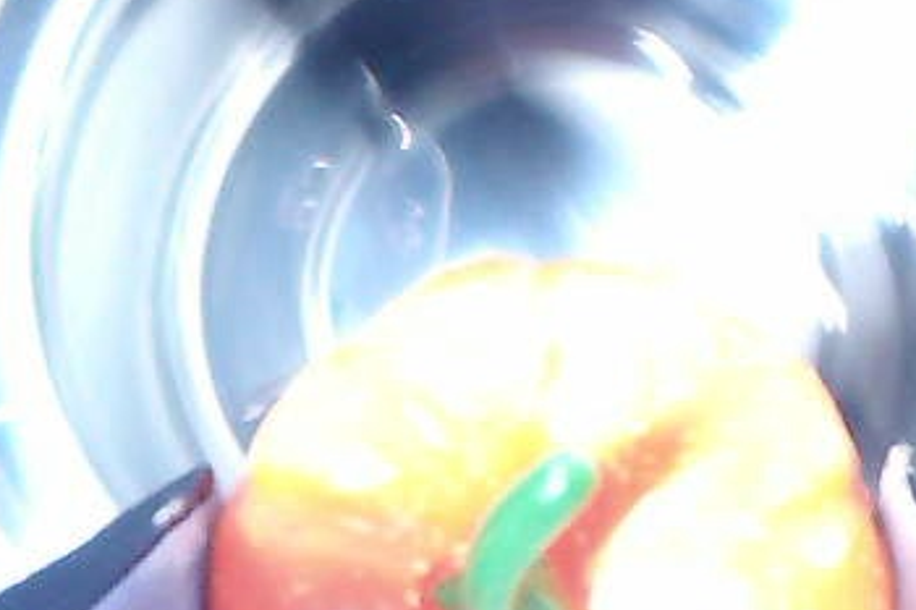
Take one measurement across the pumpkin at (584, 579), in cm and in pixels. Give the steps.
Real size ≈ 6.9 cm
Edge pixels: (210, 579), (891, 579)
Size in pixels = 891 - 210 = 681 px
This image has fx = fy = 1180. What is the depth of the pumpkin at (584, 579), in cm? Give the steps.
Depth = focal length * real size / size in pixels = 1180 * 6.9 / 681 = 12.0 cm
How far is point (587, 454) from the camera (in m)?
0.119
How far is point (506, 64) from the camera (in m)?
0.317
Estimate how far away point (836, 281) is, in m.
0.312
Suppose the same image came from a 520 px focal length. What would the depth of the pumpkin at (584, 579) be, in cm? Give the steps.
Depth = focal length * real size / size in pixels = 520 * 6.9 / 681 = 5.3 cm
